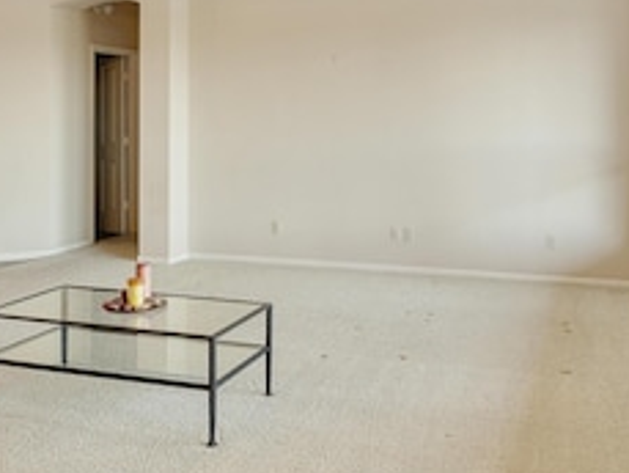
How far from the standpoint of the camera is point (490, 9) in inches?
261

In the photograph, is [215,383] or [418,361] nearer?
[215,383]

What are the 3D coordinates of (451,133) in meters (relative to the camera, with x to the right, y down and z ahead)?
(1.11, -0.84, 6.86)

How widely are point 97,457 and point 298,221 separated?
4132 millimetres

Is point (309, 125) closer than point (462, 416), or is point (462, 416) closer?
point (462, 416)

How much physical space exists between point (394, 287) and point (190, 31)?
9.53 ft

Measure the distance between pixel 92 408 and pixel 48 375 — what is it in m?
0.55

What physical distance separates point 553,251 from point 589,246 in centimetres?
28

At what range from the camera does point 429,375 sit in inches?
177

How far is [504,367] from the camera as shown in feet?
15.2

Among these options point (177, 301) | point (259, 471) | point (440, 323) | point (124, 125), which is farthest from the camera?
point (124, 125)

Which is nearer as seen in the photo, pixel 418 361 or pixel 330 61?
pixel 418 361

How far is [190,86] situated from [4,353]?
13.2 ft

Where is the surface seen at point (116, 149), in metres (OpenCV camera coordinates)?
(-2.11, -0.95, 9.35)

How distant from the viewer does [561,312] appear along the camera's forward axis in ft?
19.0

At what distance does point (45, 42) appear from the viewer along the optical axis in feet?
24.9

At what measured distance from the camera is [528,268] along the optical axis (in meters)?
6.84

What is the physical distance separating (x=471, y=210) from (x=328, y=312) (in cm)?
176

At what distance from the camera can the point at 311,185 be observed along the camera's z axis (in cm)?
733

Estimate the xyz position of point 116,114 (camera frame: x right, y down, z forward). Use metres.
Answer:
(-2.11, -1.33, 9.31)

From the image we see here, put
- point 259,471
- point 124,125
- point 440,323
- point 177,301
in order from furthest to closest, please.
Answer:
point 124,125
point 440,323
point 177,301
point 259,471

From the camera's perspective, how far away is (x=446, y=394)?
419cm

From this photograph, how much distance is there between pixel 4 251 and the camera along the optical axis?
7.74m
